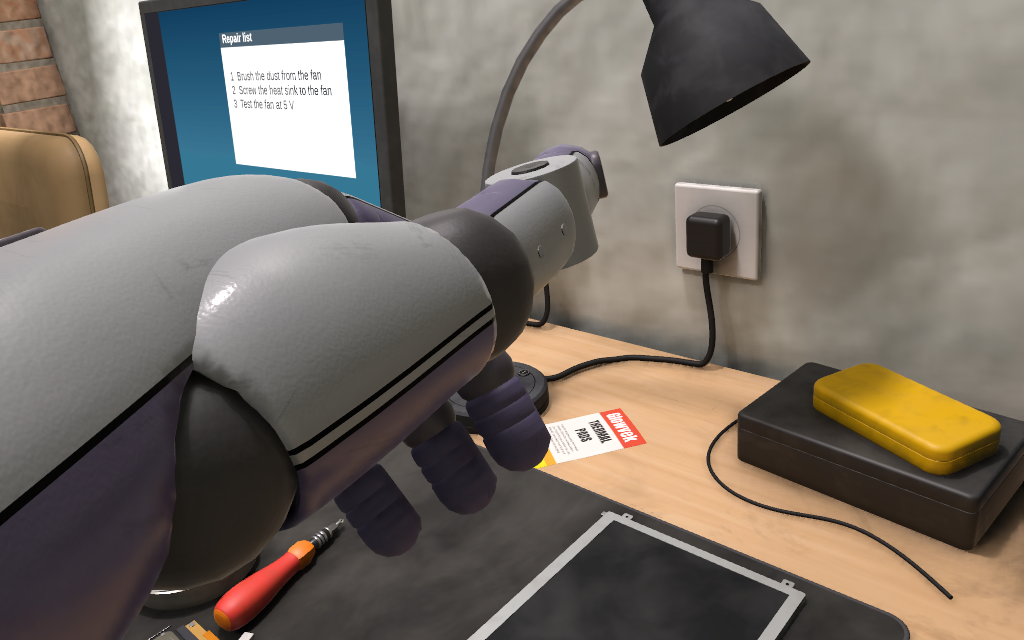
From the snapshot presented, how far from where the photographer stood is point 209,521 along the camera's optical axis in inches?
3.03

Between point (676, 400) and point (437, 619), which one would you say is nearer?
point (437, 619)

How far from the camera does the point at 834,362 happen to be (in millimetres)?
696

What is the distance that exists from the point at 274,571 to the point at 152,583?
486 mm

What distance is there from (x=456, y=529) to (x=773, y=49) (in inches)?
15.30

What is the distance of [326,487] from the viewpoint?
0.289 feet

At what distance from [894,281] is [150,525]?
0.66 m

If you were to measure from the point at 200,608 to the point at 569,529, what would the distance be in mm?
253

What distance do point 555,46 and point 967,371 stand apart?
470mm

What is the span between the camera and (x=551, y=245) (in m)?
0.13

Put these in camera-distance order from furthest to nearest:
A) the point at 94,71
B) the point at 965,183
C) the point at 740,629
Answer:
the point at 94,71
the point at 965,183
the point at 740,629

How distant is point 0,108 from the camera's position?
1.56m

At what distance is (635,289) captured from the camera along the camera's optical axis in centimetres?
81.5

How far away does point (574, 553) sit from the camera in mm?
521

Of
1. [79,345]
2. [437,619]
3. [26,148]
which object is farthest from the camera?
[26,148]

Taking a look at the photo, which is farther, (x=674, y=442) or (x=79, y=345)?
(x=674, y=442)

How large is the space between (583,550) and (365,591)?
147 millimetres

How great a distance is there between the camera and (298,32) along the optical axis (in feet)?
2.41

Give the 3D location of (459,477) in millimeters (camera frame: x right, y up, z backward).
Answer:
(-13, -39, -191)

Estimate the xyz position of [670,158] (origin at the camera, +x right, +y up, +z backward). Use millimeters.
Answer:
(148, 151, -730)

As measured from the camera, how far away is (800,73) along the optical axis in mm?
623

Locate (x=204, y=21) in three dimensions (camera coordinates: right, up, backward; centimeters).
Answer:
(-33.0, 32.1, -83.9)

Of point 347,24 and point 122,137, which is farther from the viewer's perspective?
point 122,137
